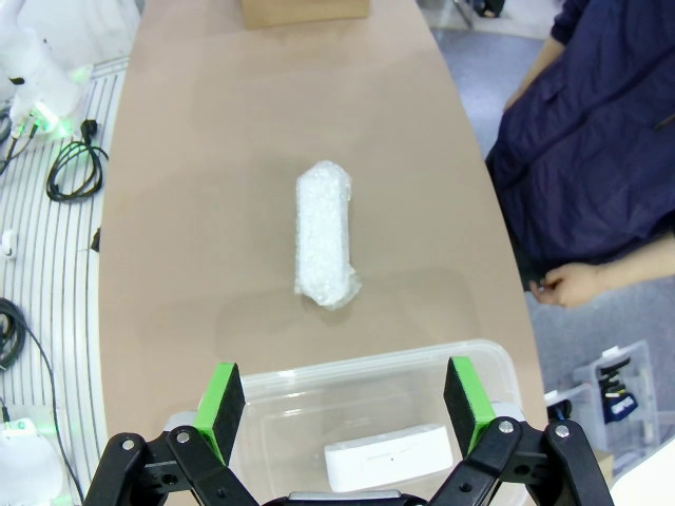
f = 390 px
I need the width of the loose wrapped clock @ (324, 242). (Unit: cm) 6.0 centimeters
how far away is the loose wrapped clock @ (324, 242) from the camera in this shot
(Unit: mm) 425 millimeters
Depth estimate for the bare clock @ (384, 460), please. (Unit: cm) 36.1 centimeters
